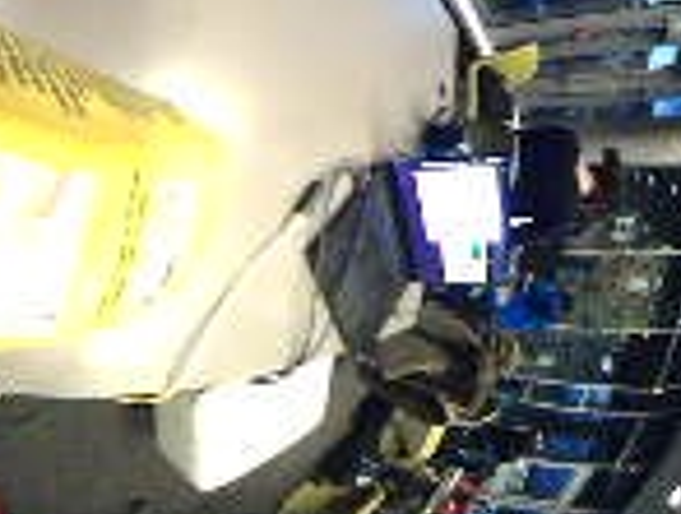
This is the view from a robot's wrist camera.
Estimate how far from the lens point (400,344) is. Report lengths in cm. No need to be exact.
Maybe 168 cm.

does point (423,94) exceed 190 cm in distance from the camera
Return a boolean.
False

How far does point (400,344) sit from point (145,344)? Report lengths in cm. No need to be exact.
Close to 142 cm.

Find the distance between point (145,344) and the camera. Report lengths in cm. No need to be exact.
Estimated at 38 cm.

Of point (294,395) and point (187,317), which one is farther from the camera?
Point (294,395) is further away.

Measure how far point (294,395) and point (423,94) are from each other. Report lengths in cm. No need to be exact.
About 109 cm.

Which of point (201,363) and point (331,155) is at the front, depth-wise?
Point (201,363) is closest.

